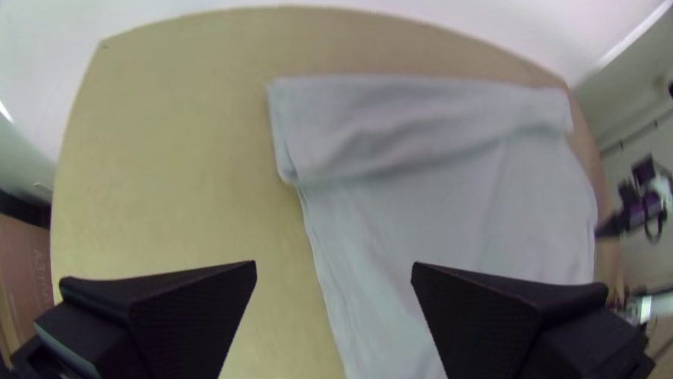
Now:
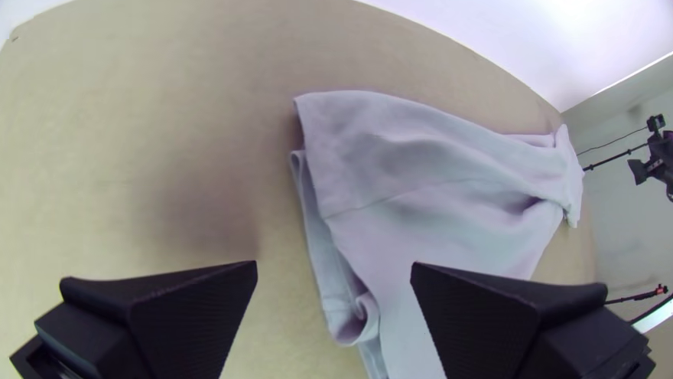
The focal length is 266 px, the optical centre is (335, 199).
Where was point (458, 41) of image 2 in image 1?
[418, 23]
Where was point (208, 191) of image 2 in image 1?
[226, 108]
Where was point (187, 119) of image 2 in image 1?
[219, 80]
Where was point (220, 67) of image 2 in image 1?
[236, 58]
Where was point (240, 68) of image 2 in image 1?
[246, 57]
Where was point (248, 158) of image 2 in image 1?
[246, 94]
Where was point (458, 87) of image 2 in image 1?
[404, 53]
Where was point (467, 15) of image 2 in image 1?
[420, 1]
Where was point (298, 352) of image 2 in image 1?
[258, 183]
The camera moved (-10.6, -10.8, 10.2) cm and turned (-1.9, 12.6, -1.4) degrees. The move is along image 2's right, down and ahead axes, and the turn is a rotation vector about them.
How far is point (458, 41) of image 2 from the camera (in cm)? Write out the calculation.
Same point in image 1: (418, 23)
Lens distortion: too large to triangulate
Depth by eye: about 30.8 cm
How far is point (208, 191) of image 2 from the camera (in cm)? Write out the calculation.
Same point in image 1: (226, 108)
Lens distortion: too large to triangulate
Depth by eye: about 12.4 cm
